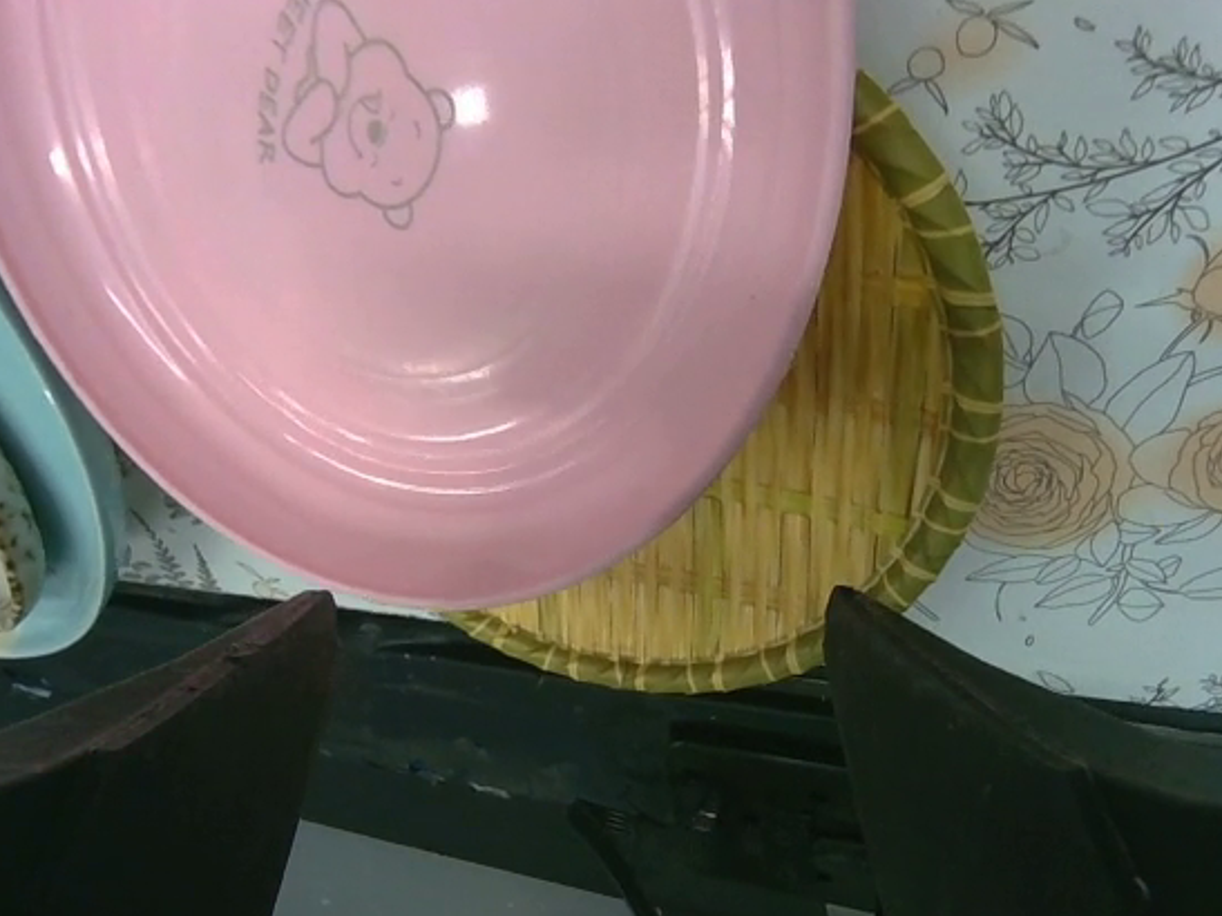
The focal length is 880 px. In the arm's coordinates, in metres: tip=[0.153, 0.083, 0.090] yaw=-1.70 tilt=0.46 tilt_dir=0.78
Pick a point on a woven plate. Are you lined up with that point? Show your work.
Woven plate: at (856, 465)
Where the gripper would land: (613, 554)
Gap right in the image ≈ 0.038 m
Gap up in the image ≈ -0.003 m
Image right, in the arm's axes = (cos(yaw), sin(yaw)) = (cos(-1.70), sin(-1.70)) = (-0.129, -0.992)
Image up, in the arm's axes = (-sin(yaw), cos(yaw)) = (0.992, -0.129)
Move = gap right × image right + gap up × image up = 0.038 × (-0.129, -0.992) + (-0.003) × (0.992, -0.129) = (-0.008, -0.037) m
Goal = tip + move = (0.153, 0.083) + (-0.008, -0.037) = (0.145, 0.046) m
Distance to move = √((-0.008)² + (-0.037)²) = 0.038 m
Lined up (within 0.02 m)? 0.038 ≥ 0.02, so no
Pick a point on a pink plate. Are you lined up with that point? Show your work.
Pink plate: at (387, 242)
Where the gripper would land: (613, 554)
Gap right in the image ≈ -0.063 m
Gap up in the image ≈ 0.040 m
Image right, in the arm's axes = (cos(yaw), sin(yaw)) = (cos(-1.70), sin(-1.70)) = (-0.129, -0.992)
Image up, in the arm's axes = (-sin(yaw), cos(yaw)) = (0.992, -0.129)
Move = gap right × image right + gap up × image up = -0.063 × (-0.129, -0.992) + 0.040 × (0.992, -0.129) = (0.048, 0.057) m
Goal = tip + move = (0.153, 0.083) + (0.048, 0.057) = (0.201, 0.140) m
Distance to move = √(0.048² + 0.057²) = 0.075 m
Lined up (within 0.02 m)? 0.075 ≥ 0.02, so no
